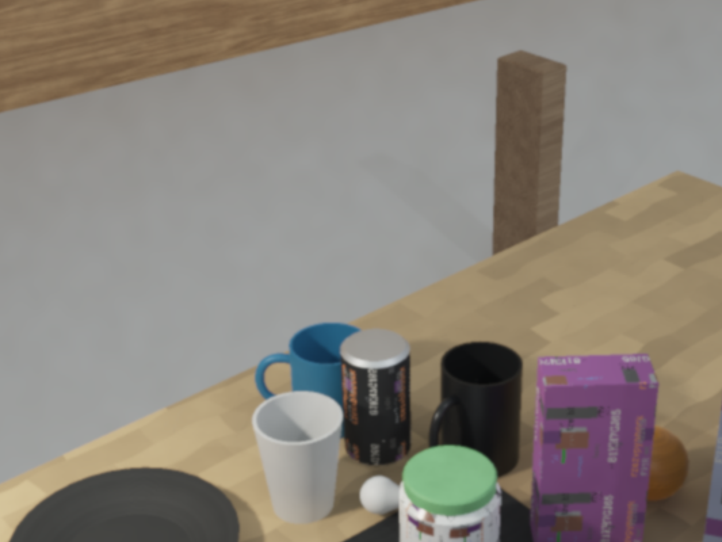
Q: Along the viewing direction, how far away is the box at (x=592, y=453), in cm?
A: 103.2
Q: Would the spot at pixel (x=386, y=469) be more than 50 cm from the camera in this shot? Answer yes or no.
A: yes
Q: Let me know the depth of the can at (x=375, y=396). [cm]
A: 116.3
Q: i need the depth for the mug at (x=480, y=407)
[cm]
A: 114.1
